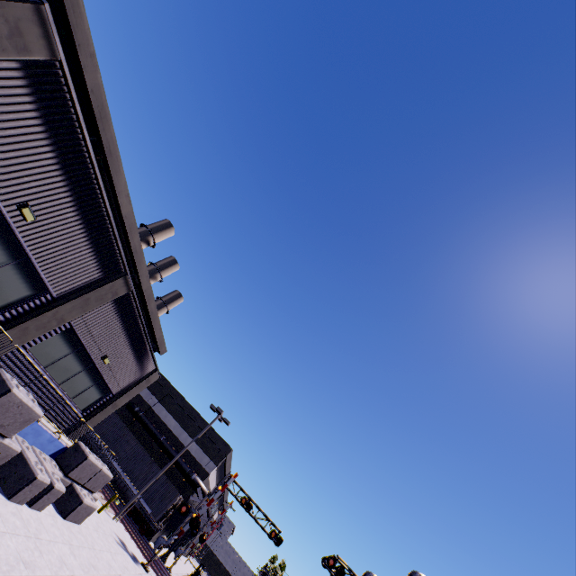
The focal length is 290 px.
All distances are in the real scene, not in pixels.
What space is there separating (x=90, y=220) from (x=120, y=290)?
10.9ft

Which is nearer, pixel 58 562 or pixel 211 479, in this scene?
pixel 58 562

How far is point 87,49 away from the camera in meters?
12.8

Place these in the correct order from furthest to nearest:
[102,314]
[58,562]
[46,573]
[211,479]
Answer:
[211,479]
[102,314]
[58,562]
[46,573]

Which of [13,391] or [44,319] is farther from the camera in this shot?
[44,319]

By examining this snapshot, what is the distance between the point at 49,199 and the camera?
27.7 feet

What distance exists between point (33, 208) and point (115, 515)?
73.9 ft

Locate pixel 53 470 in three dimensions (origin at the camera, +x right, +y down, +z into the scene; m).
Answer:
(-8.92, 6.94, 10.96)

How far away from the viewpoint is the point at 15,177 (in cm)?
757

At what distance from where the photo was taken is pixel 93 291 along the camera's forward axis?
36.0 ft

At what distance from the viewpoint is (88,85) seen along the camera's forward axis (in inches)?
530

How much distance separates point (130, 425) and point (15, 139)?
3629 cm

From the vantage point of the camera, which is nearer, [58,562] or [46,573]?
[46,573]

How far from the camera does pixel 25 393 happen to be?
28.8 feet

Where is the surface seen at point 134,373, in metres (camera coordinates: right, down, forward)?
(-8.62, 4.83, 16.19)

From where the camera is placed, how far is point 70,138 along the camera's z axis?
26.3ft

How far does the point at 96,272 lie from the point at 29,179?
3889 mm

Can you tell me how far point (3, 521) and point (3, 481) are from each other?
5.89 ft

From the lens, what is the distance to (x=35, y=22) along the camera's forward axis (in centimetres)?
625

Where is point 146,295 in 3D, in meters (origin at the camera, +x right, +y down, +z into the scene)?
(-11.70, 0.63, 23.77)

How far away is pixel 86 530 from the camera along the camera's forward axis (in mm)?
13375

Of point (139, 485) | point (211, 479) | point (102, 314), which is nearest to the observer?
point (102, 314)

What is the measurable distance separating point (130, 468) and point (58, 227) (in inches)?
1112
